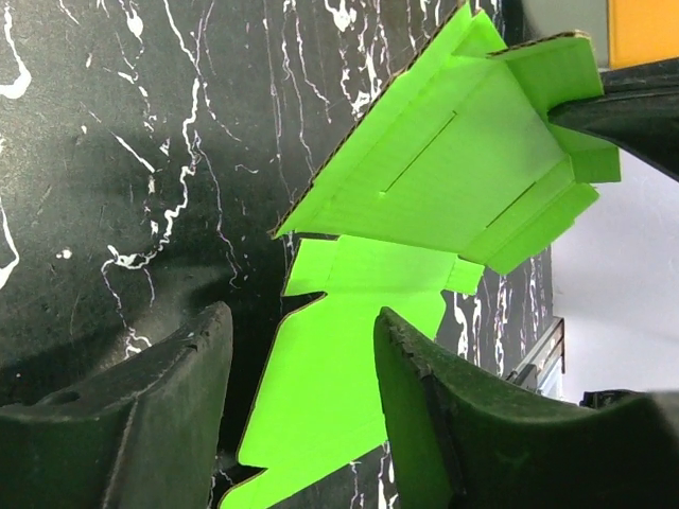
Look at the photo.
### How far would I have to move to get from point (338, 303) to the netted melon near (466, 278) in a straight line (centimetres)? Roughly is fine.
I can't answer that: there isn't a netted melon in the photo.

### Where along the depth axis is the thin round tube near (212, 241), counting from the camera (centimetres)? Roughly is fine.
No thin round tube in view, so I can't say.

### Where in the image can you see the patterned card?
I can't tell, because I don't see any patterned card.

### What's the distance to point (262, 33) from the camera position (centimetres)? Roughly is fine.
about 20 centimeters

### Between point (150, 446) and the flat green card near (333, 372), how far is it (centimetres)? Roughly is fine.
about 14 centimeters

